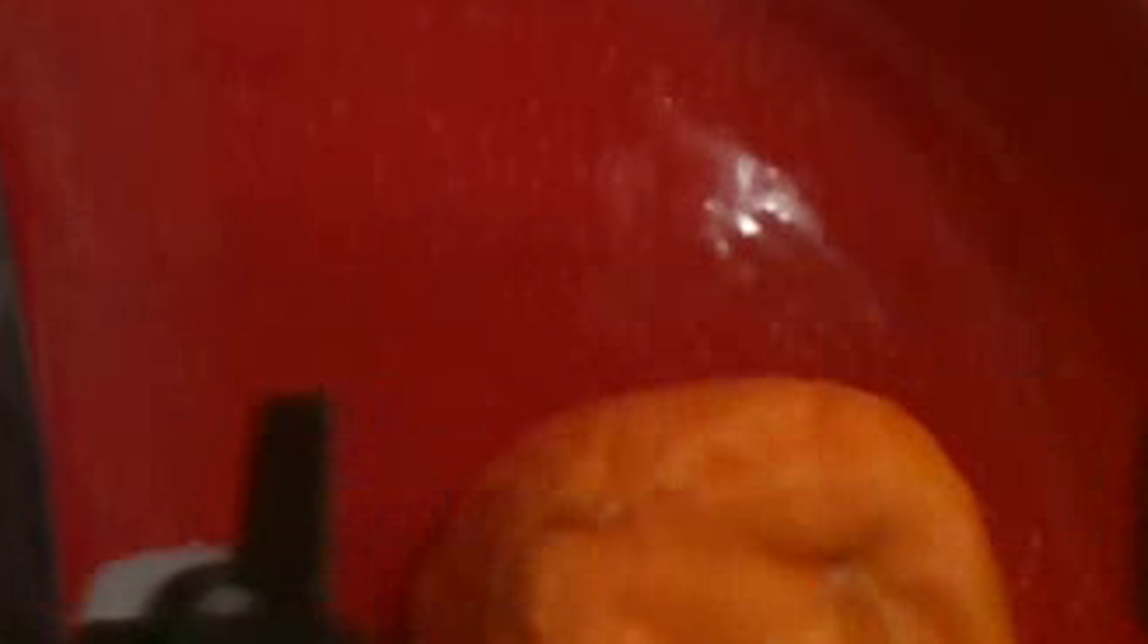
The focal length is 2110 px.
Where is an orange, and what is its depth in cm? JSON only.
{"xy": [736, 579], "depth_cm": 20.7}
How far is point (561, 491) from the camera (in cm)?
21.6
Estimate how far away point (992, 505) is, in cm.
23.9
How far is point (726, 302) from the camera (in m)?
0.24
